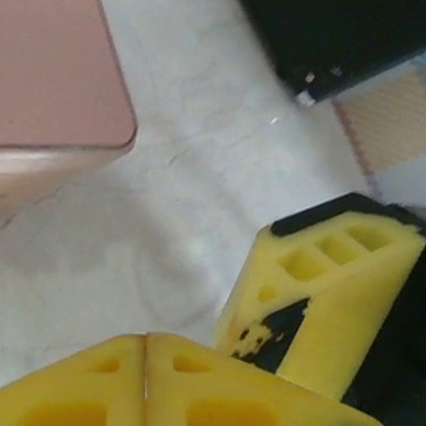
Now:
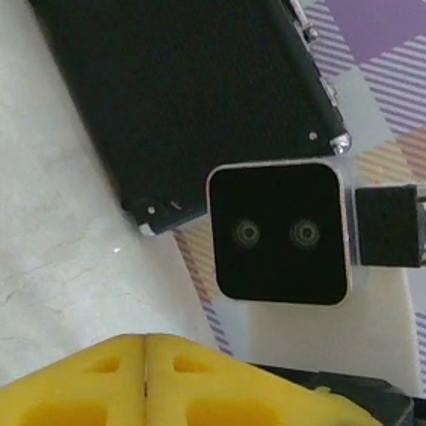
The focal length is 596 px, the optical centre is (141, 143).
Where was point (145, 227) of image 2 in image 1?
[304, 96]
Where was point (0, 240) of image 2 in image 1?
[161, 107]
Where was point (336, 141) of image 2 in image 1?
out of view
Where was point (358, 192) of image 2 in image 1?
moved
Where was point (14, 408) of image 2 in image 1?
on the gripper
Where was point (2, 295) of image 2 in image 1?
[166, 158]
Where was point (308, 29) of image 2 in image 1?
out of view
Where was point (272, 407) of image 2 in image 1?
on the gripper
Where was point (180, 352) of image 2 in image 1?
on the gripper
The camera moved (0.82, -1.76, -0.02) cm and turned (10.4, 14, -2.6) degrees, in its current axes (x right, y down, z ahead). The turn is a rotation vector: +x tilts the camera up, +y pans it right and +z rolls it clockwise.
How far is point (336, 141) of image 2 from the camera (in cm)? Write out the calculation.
In image 1: out of view, so can't triangulate
Depth by eye ≈ 48.8 cm
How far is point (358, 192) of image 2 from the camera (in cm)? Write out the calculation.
In image 1: it moved, so can't triangulate
Depth by eye ≈ 17.3 cm
